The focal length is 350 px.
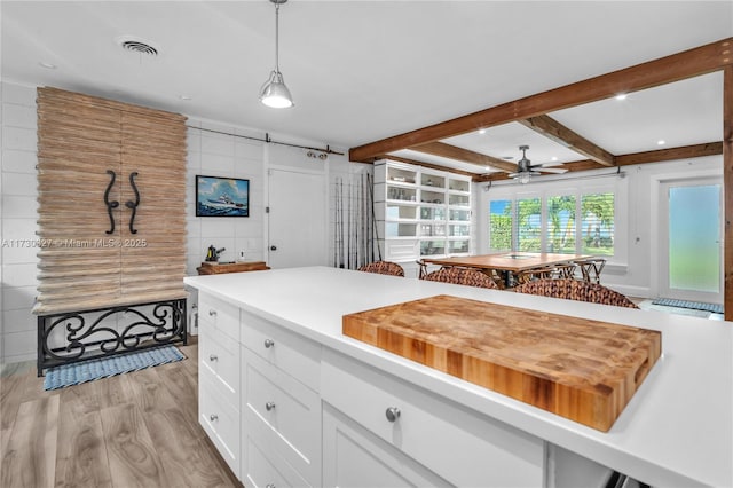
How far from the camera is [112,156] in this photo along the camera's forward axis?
3303 millimetres

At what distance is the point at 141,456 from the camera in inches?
73.6

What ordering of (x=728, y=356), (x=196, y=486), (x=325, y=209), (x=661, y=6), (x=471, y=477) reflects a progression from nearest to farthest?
(x=471, y=477)
(x=728, y=356)
(x=196, y=486)
(x=661, y=6)
(x=325, y=209)

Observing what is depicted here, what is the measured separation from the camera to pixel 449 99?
3.53 meters

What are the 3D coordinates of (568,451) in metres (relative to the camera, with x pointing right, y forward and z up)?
(0.33, 0.57, -0.34)

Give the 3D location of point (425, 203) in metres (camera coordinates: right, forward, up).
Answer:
(1.09, 6.46, 0.75)

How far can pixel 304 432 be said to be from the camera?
3.62 feet

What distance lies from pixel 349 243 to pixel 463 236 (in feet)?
9.71

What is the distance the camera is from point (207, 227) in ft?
13.6

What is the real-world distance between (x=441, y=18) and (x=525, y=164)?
3511 millimetres

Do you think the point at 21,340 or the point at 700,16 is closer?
the point at 700,16

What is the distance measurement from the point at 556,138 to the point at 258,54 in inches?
144

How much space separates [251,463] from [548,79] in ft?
11.5

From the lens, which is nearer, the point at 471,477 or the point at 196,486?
the point at 471,477

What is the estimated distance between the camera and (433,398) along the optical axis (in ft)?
2.33

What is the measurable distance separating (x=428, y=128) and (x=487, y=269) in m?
2.00

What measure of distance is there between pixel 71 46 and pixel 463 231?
6.67 m

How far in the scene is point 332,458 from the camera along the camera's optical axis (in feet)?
3.23

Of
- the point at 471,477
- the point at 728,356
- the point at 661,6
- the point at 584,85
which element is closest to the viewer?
the point at 471,477

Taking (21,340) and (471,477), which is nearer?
(471,477)

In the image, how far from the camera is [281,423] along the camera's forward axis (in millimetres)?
1220

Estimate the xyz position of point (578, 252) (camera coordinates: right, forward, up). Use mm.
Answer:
(4128, 6781, -167)

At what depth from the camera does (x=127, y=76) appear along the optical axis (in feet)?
9.70
